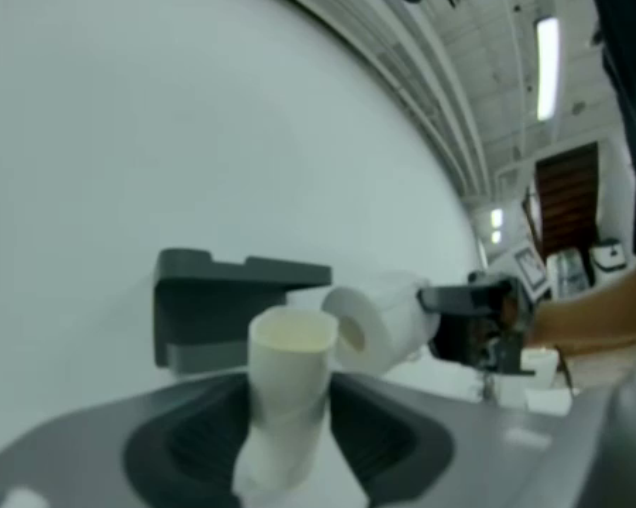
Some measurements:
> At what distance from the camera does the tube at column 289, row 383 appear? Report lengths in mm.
75mm
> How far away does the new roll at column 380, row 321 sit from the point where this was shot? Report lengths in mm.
193mm
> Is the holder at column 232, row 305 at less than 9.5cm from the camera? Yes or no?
no
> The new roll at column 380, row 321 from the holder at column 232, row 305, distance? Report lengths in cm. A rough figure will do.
16cm
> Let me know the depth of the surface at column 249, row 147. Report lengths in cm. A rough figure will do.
31cm
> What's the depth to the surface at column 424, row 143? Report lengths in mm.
1261mm
